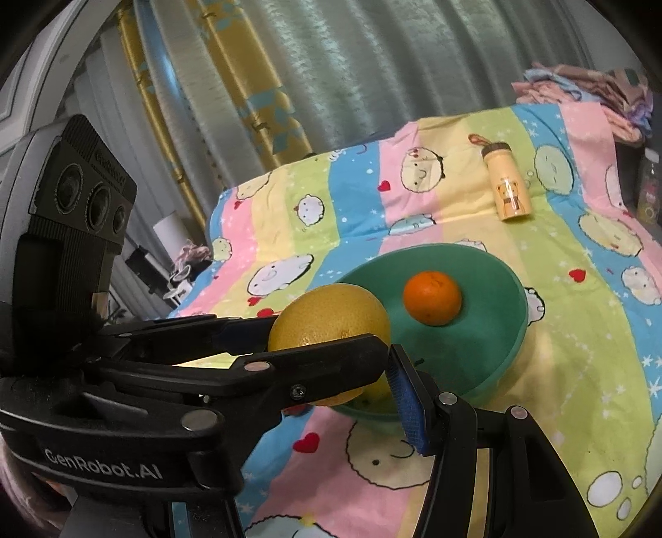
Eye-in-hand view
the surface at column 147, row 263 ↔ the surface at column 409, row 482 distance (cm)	161.6
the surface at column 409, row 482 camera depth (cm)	14.5
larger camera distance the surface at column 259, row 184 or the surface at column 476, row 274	surface at column 259, row 184
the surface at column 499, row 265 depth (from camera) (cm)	19.6
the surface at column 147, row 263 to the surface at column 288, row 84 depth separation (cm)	46.4
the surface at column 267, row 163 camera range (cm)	101.2
